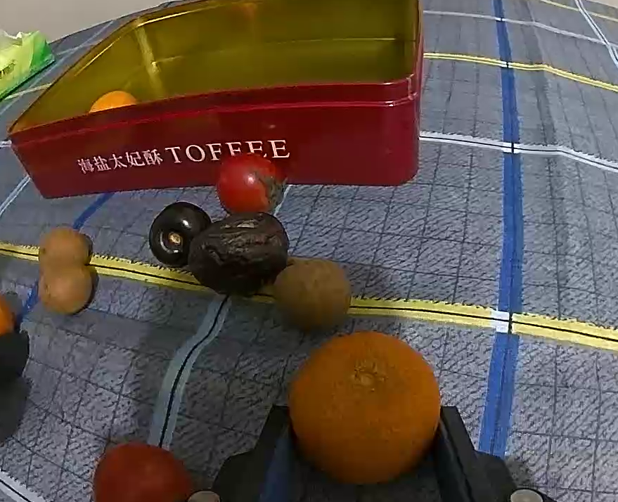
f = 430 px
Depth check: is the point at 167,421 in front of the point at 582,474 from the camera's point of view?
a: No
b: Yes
a
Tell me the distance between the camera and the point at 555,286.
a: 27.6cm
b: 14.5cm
b
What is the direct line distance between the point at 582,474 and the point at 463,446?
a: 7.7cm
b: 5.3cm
b
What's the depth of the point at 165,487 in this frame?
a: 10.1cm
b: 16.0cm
a
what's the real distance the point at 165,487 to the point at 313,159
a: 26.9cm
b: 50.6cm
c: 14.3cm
c
